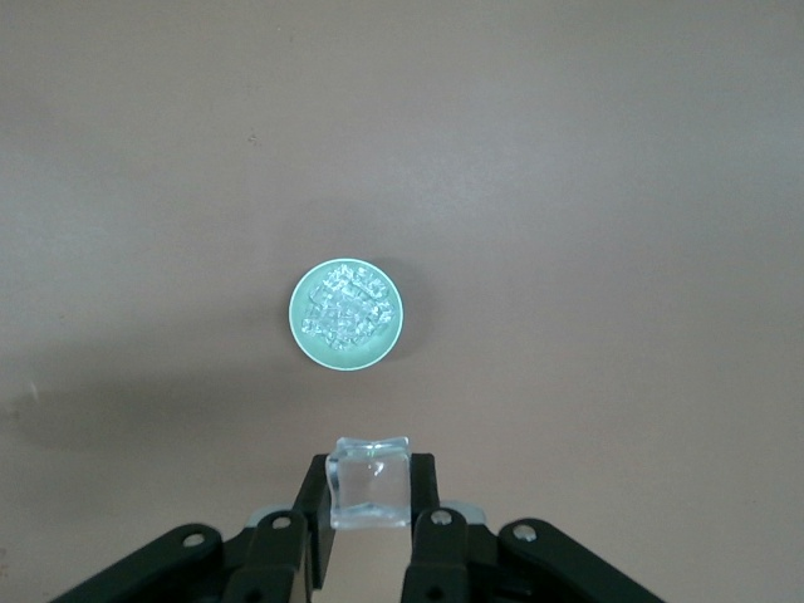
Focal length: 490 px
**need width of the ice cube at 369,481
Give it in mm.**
24 mm.

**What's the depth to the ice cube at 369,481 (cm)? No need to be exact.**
14 cm.

